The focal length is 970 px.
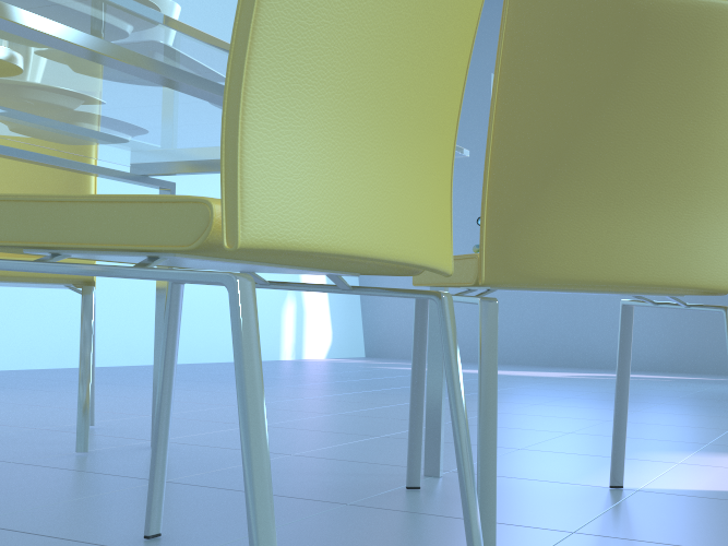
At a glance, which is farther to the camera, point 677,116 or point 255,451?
point 677,116

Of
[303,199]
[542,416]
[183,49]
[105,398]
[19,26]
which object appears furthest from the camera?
[105,398]

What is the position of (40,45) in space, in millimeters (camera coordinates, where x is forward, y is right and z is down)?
(1127, -361, -255)

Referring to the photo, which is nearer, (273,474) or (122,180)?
(273,474)

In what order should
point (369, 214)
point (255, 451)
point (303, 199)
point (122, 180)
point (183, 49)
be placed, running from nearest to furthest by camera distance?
point (255, 451) < point (303, 199) < point (369, 214) < point (183, 49) < point (122, 180)

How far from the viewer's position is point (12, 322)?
443cm

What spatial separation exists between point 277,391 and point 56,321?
1.54 meters

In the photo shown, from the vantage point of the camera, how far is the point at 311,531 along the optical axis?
50.1 inches

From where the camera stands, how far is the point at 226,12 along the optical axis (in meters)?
6.00

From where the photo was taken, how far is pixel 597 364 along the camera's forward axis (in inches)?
242

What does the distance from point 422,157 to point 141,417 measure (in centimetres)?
186

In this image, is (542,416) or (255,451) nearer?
(255,451)

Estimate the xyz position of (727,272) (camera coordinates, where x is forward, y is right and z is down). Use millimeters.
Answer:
(1249, 479, -1)

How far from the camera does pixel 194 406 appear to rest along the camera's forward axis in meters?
2.94

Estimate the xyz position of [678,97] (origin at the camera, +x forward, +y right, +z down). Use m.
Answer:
(1.21, 0.40, -0.22)

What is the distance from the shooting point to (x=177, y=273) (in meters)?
0.74

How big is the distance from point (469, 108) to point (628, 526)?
556cm

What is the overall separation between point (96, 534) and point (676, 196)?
86 cm

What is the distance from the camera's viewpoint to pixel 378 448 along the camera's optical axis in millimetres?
2102

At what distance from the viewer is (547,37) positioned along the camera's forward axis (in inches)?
46.6

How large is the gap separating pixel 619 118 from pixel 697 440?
4.66 ft

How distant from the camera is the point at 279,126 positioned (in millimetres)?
748

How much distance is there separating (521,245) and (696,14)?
36cm
